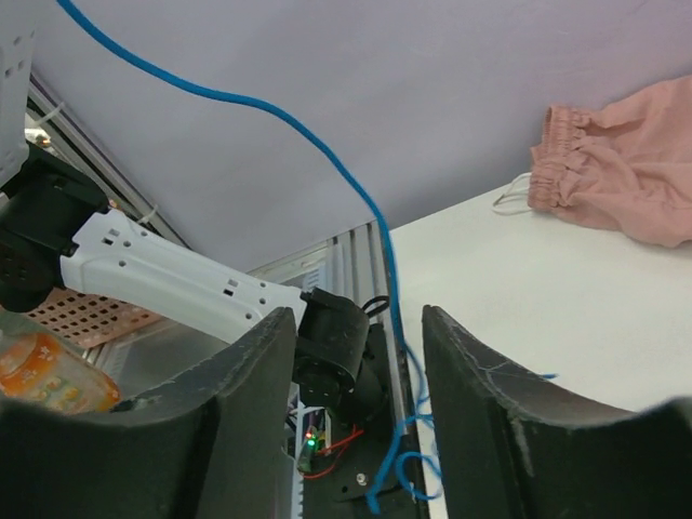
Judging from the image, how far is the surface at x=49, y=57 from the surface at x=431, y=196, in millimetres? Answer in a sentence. distance from the surface at x=49, y=57 to the surface at x=431, y=196 is roughly 527mm
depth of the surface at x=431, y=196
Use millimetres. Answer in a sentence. From where the picture was taken, the surface at x=431, y=196 is about 709mm away.
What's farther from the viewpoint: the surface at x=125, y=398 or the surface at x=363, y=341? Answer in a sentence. Comparing the surface at x=363, y=341 and the surface at x=125, y=398, the more distant object is the surface at x=125, y=398.
